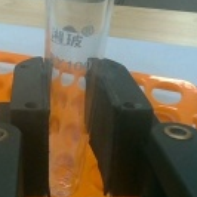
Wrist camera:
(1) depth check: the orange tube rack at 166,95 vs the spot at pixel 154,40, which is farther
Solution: The spot at pixel 154,40
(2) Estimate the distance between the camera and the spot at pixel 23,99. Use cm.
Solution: 8.0 cm
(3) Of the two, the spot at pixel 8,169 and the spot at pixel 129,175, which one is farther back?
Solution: The spot at pixel 129,175
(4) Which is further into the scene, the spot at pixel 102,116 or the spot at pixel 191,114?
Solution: The spot at pixel 191,114
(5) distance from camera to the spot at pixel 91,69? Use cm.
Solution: 8.0 cm
